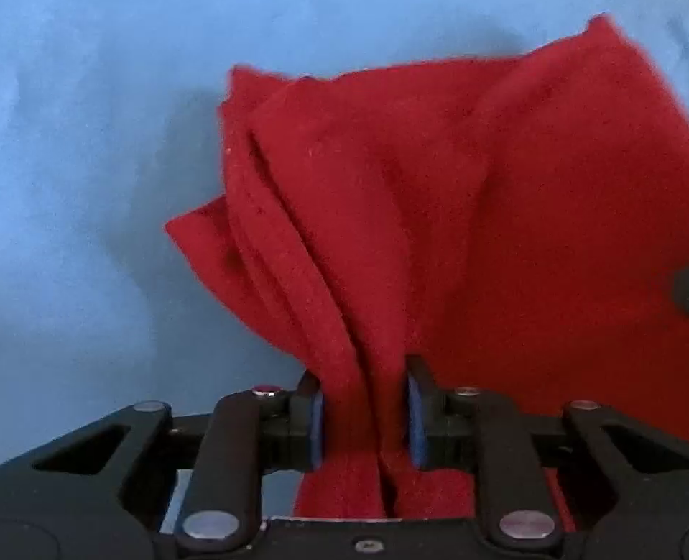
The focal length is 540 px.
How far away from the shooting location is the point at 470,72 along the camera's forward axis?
22.6 cm

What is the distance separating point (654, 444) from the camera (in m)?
0.080

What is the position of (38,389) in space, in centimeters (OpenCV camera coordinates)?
(-11.3, 4.2, 17.2)

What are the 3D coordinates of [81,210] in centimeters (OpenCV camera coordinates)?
(-11.1, -2.8, 20.5)

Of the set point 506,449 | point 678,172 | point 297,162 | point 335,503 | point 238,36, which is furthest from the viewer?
point 238,36

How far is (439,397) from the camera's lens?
0.115 meters

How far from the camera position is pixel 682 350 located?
6.51 inches

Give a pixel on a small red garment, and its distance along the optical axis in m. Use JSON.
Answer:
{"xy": [519, 210], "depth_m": 0.199}

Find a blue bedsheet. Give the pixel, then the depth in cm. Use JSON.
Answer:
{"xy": [87, 1], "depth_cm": 26.7}

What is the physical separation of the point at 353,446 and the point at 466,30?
0.243 metres

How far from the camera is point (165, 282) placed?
196 millimetres

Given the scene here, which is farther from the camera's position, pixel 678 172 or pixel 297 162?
pixel 678 172

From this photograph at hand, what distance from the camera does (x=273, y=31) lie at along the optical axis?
0.262m

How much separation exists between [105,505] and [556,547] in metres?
0.060

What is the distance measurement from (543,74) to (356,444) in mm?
181

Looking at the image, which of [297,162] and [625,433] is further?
[297,162]

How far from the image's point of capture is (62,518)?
60 mm

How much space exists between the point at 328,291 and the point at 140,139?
0.434ft

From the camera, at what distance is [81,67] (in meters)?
0.241
